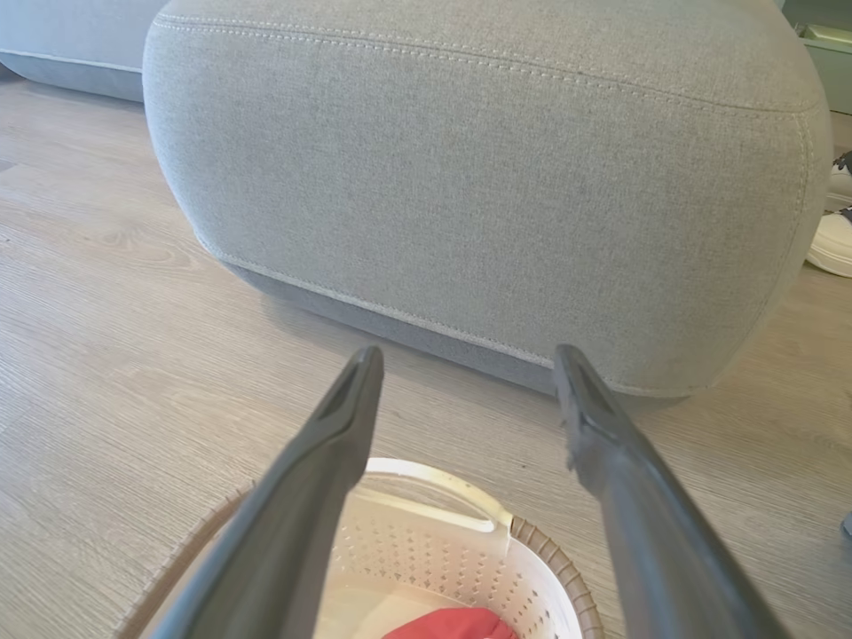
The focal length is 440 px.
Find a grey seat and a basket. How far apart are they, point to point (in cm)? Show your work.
Grey seat: pixel (485, 196), depth ≈ 29.6 cm
Basket: pixel (448, 484), depth ≈ 23.9 cm
Difference in the image plane ≈ 17.3 cm
Depth difference = 29.6 - 23.9 = 5.7 cm
Distance = √(difference in the image plane² + depth difference²) = √(17.3² + 5.7²) = 18.2 cm
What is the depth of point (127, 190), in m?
0.750
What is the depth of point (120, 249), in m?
0.635
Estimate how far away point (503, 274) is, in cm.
32.9
